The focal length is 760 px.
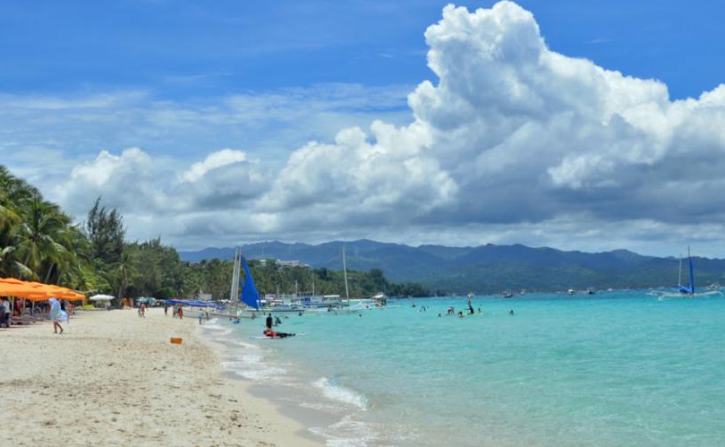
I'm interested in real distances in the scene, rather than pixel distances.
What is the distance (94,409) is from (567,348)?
76.8 ft

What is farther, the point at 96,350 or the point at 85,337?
the point at 85,337

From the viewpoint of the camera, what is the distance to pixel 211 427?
12.3m

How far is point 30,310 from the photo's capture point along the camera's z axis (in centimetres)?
5533

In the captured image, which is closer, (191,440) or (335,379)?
(191,440)

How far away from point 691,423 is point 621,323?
136 ft

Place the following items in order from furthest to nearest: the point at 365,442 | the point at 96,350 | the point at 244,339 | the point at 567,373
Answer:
the point at 244,339 > the point at 96,350 > the point at 567,373 > the point at 365,442

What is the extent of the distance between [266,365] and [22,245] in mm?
36549

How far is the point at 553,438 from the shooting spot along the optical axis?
1269 cm

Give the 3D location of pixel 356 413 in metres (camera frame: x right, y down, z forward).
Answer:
(-0.11, 4.09, 16.38)

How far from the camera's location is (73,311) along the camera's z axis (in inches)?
2866

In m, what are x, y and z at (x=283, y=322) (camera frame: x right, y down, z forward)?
(-7.39, 9.35, 72.88)

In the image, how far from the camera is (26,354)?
75.2ft

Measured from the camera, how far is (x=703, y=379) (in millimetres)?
19903

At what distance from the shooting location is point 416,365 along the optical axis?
26849 mm

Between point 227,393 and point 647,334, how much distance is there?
28.6m

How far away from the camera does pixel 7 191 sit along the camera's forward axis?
191 ft

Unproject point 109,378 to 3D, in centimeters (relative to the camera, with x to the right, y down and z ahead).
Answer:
(-569, 352, 1776)

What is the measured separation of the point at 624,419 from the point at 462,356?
644 inches

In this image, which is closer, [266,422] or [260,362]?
[266,422]

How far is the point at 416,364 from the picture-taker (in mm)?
27595

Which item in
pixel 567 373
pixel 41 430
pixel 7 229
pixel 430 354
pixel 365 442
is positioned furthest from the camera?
pixel 7 229

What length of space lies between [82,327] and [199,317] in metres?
33.4
